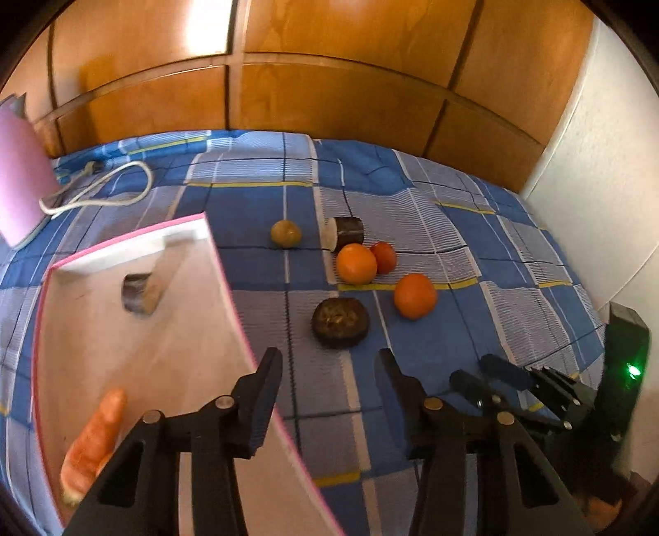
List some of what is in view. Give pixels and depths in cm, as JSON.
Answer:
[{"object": "tray", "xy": [185, 309], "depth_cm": 17.8}, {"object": "dark fruit", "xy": [340, 323], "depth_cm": 18.0}]

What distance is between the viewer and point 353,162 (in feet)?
1.16

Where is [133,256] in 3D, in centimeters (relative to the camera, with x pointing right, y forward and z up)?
(-18.7, 19.1, 3.0)

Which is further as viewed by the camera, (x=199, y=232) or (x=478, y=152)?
(x=478, y=152)

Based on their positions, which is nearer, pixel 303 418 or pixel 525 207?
pixel 303 418

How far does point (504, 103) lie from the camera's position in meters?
0.34

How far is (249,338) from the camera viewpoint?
0.18 meters

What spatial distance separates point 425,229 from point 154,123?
1.540 ft

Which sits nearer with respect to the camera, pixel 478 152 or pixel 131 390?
pixel 131 390

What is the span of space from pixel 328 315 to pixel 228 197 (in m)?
0.19

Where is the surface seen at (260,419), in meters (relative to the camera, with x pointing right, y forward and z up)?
(-0.023, 0.078, -0.046)

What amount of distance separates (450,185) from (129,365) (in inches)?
19.65

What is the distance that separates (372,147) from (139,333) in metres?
0.42

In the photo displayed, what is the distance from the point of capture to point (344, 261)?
0.22 m

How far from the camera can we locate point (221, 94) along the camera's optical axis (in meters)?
0.29

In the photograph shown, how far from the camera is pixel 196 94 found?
10.98 inches

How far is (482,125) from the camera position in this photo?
0.39m

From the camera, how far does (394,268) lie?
0.24 meters
